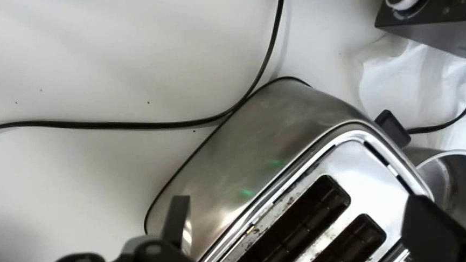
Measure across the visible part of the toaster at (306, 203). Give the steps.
Physical size ≈ 22.4 cm
Edge pixels: (204, 142), (400, 260)
Size in pixels = √((400 - 204)² + (260 - 142)²) = 229 px
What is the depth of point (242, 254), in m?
0.31
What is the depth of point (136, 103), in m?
0.44
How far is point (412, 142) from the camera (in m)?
0.51
